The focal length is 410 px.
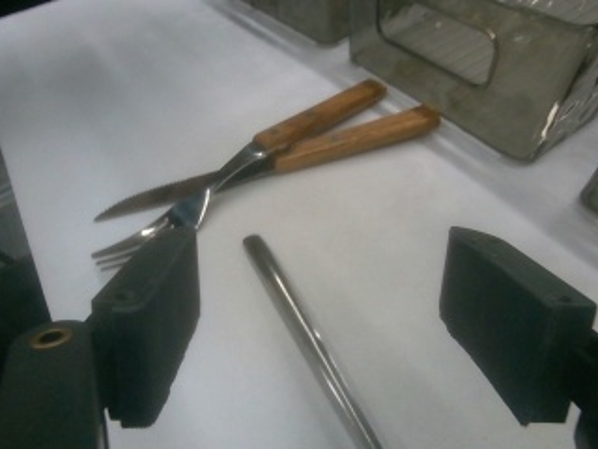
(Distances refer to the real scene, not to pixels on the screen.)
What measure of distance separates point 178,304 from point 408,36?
22.3cm

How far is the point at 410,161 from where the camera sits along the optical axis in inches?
9.20

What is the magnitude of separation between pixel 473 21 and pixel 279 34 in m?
0.180

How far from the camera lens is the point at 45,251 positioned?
21.7 cm

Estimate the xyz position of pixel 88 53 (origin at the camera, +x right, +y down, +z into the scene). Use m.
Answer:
(-0.183, -0.149, 0.346)

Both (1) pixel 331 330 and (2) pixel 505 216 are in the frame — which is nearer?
(1) pixel 331 330

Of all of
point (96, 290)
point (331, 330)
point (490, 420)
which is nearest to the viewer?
point (490, 420)

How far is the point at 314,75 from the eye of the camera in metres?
0.294

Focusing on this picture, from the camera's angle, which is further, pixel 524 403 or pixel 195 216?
pixel 195 216

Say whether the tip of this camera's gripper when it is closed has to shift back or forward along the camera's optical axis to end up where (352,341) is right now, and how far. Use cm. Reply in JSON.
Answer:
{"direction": "forward", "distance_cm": 6.1}

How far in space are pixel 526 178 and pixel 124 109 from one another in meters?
0.265

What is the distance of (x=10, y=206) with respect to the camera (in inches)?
46.06

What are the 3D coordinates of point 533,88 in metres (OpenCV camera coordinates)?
(0.108, -0.062, 0.190)

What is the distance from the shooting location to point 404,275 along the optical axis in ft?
0.623

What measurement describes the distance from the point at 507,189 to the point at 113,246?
0.209m

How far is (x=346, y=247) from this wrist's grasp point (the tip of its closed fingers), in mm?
92

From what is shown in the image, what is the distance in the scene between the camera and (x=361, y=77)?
0.942 feet

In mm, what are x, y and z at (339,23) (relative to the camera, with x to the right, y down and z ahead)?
(30, -150, 302)

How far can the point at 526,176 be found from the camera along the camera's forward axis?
21.9cm

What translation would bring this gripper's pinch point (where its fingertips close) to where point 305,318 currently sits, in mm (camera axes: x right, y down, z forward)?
(-2, 35, 68)

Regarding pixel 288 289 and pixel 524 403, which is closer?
pixel 524 403

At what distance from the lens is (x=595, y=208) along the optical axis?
0.198 meters

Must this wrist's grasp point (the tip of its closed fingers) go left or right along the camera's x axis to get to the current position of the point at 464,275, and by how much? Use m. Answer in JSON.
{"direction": "right", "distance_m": 0.032}

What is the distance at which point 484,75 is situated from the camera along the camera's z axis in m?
0.218

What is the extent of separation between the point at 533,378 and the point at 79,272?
0.206 m

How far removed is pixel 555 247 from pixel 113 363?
19.6 cm

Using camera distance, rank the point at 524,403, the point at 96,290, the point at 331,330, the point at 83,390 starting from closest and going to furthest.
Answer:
the point at 83,390 < the point at 524,403 < the point at 331,330 < the point at 96,290
